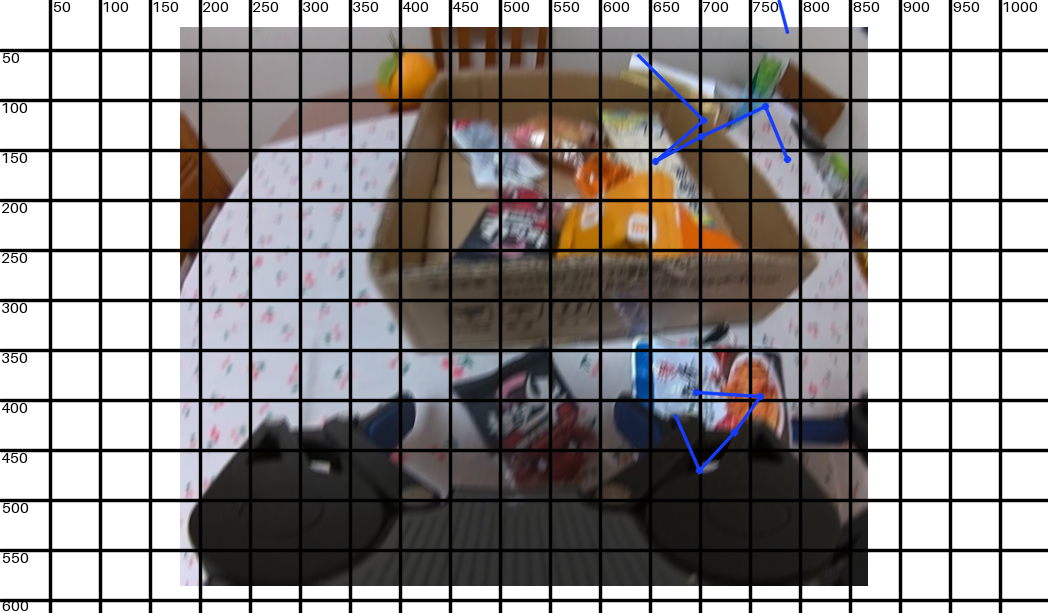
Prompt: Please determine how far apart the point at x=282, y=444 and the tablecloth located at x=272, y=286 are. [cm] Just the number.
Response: 20.6

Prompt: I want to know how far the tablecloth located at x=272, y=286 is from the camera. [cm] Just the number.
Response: 21.1

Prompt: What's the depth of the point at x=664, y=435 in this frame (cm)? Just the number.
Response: 9.1

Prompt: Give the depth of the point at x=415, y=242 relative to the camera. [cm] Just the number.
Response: 19.0

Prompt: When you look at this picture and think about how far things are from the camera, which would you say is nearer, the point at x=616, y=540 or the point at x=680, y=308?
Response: point at x=616, y=540

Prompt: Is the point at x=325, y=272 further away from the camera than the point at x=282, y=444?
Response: Yes

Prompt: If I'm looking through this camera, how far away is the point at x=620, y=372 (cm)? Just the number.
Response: 19.2

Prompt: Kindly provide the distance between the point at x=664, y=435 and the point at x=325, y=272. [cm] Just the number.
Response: 24.2

